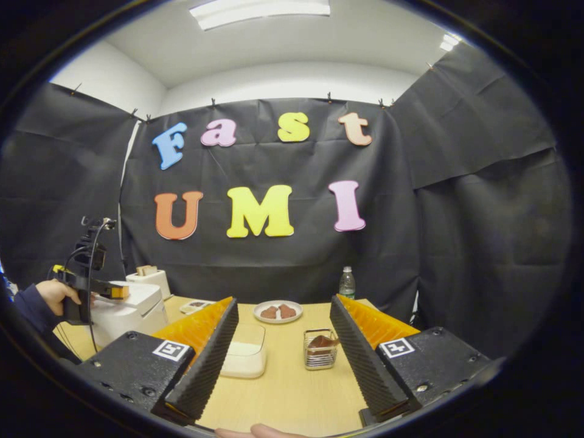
Q1. Is the spot at (364, 117) located more distant from the camera compared to the spot at (363, 293)? Yes or no?
A1. yes

Q2. Is the spot at (311, 297) located more distant from the camera compared to the spot at (276, 356)? Yes or no?
A2. yes

Q3. Please verify whether the lens is less than 45 centimetres from the spot at (295, 166). Yes or no?
A3. no

Q4. For this image, is the spot at (300, 276) less than 200 centimetres away from the camera? Yes or no?
A4. yes

Q5. Check whether the distance from the camera to the spot at (292, 288) exceeds 50 centimetres. Yes or no?
A5. yes

